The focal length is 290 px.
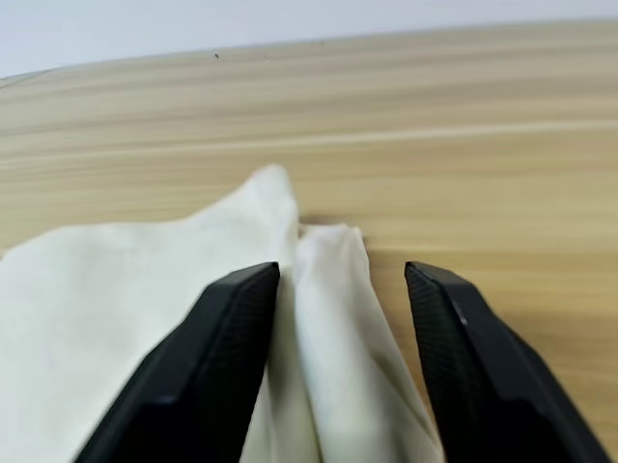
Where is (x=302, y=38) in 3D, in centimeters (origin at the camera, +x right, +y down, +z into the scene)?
(-1.8, -30.0, 41.8)

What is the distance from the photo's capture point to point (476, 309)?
65 millimetres

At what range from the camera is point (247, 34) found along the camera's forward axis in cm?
42.1

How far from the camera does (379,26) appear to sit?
1.315 ft

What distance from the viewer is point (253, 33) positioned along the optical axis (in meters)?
0.419

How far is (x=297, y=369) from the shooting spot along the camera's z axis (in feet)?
0.270

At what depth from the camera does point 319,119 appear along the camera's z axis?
0.259m

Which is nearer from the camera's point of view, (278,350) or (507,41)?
(278,350)

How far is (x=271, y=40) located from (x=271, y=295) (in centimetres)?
46.4

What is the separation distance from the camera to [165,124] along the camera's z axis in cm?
28.5

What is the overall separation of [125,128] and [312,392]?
1.065 feet

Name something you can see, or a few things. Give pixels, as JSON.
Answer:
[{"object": "T-shirt", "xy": [126, 318]}]

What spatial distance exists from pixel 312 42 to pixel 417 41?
0.465 ft

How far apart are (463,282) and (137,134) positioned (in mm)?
313

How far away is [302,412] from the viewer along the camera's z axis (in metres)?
0.078

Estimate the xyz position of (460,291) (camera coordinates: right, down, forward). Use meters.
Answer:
(0.034, 0.010, 0.069)

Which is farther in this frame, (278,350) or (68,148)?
(68,148)

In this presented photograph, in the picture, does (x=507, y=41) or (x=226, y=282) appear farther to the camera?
(x=507, y=41)
